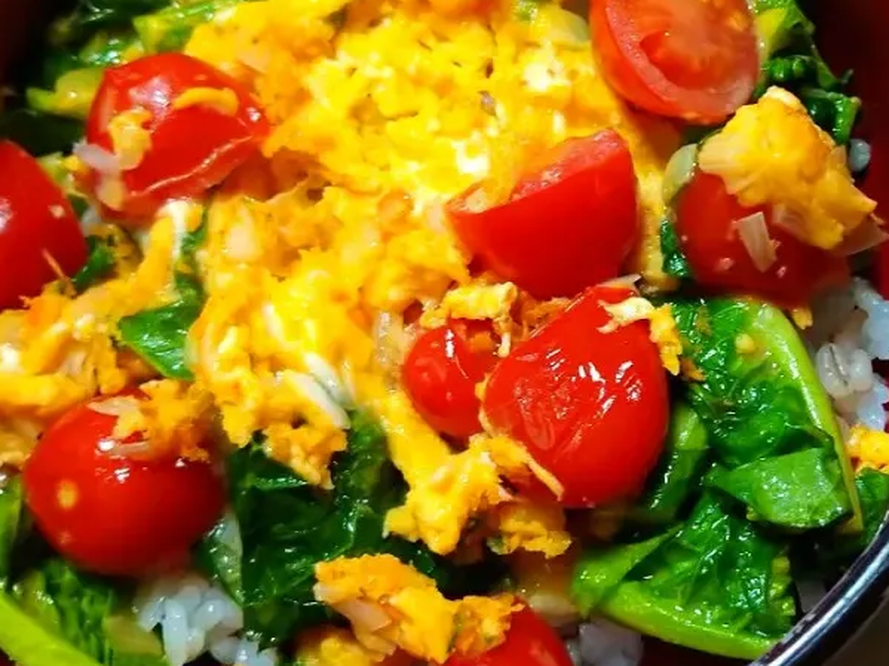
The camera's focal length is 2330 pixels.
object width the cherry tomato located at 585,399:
1.0 inches.
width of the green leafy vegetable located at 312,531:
1.1 inches.
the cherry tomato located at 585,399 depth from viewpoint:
12.7 inches.
